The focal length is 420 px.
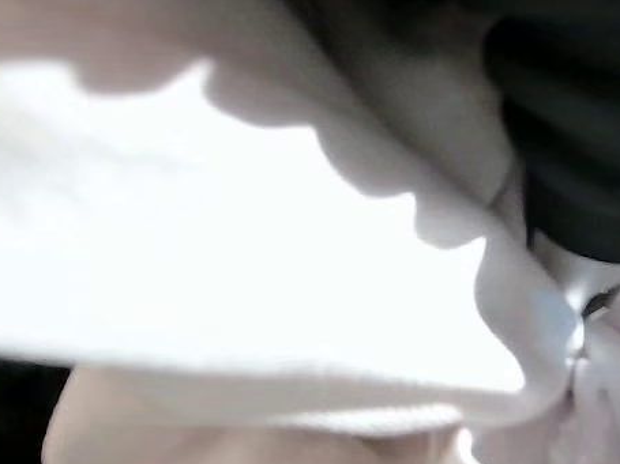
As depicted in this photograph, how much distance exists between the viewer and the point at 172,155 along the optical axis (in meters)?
0.060

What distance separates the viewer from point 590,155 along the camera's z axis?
0.059 metres

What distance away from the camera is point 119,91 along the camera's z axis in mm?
58

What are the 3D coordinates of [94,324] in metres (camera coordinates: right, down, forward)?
(-0.030, 0.013, 0.064)

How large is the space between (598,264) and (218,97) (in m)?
0.070

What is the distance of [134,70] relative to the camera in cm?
5.9

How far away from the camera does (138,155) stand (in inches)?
2.35

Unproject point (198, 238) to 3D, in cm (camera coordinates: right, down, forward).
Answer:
(-1.5, 0.1, 6.3)

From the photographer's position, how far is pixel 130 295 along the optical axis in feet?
0.208

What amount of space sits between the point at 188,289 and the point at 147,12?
1.45 inches

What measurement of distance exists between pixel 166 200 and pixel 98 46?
20 millimetres

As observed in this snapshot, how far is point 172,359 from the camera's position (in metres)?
0.065

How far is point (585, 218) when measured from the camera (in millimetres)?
67

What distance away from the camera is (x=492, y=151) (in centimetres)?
6.7

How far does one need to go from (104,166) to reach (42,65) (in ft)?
0.044

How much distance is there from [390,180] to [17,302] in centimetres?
5.3

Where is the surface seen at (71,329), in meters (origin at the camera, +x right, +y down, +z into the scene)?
(-0.033, 0.014, 0.063)

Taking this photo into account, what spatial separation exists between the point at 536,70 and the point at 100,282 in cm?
6.6
